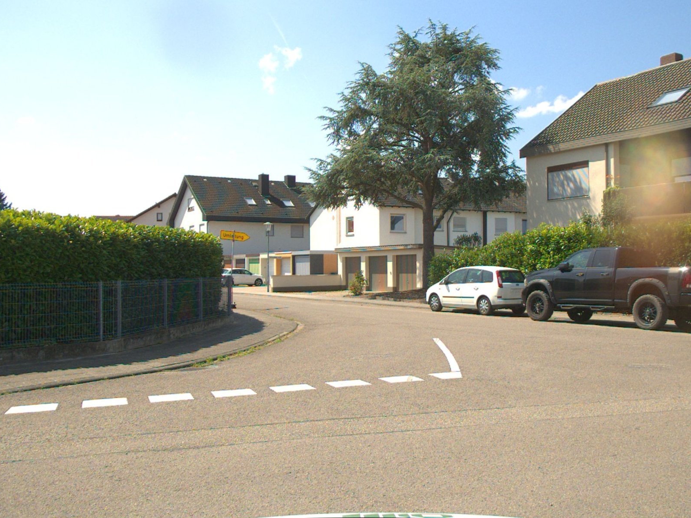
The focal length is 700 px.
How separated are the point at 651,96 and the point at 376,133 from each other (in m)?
12.5

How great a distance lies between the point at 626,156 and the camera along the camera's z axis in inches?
1183

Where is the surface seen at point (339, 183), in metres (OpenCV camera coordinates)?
(-0.31, -3.65, 35.48)

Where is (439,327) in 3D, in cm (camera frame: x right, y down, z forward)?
(235, 164, 1736)

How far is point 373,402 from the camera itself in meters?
7.76

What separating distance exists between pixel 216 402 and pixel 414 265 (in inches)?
1307

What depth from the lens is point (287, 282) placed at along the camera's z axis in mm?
45281

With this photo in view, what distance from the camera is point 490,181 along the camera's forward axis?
1460 inches

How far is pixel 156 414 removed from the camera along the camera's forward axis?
7.34 meters

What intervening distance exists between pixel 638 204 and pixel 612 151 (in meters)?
2.89

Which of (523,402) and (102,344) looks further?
(102,344)

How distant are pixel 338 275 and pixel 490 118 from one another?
1837 cm

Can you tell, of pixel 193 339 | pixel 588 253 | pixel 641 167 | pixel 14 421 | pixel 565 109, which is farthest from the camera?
pixel 565 109

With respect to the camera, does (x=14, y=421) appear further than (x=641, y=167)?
No

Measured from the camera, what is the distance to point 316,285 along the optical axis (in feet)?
152

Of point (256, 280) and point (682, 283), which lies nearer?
point (682, 283)

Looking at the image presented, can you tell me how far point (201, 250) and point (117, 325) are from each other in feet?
13.6

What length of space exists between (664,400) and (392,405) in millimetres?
2966

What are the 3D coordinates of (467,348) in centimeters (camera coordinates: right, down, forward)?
(220, 155, 1259)

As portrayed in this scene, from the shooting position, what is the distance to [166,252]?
15888mm

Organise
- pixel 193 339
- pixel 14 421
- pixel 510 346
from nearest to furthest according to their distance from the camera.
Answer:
pixel 14 421
pixel 510 346
pixel 193 339

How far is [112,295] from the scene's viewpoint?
13782 millimetres

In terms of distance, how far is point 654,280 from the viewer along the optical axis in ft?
56.3
